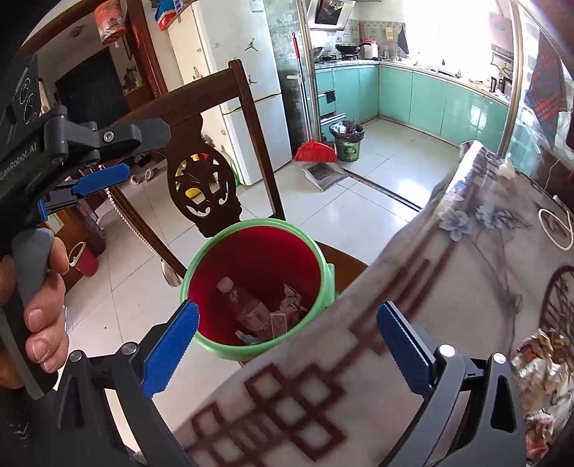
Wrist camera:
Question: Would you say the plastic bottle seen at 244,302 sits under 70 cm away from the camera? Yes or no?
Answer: Yes.

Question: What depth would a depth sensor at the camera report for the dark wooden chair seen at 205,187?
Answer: ~49.1 cm.

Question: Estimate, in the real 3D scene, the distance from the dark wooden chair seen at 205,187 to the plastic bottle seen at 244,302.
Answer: ~28.2 cm.

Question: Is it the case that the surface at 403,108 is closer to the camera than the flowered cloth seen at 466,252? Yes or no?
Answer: No.

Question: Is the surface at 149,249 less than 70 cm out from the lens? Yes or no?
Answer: No.

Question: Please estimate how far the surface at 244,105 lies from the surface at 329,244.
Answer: ~88.8 cm.

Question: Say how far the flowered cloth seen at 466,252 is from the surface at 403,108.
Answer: ~259.4 cm.

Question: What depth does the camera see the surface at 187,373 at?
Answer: ~84.3 cm.

